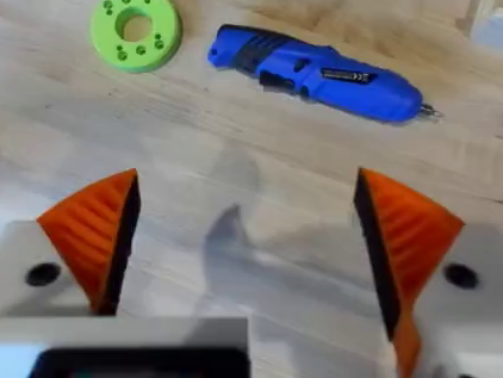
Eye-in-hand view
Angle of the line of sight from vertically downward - 5°
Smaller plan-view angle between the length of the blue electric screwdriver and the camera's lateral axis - 23°
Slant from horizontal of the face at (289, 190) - 0°
